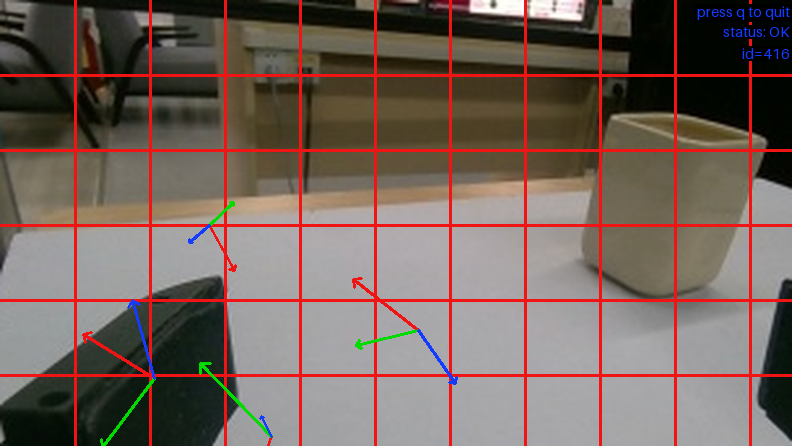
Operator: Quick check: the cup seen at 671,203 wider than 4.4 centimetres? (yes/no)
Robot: yes
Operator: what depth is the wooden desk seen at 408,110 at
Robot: around 173 centimetres
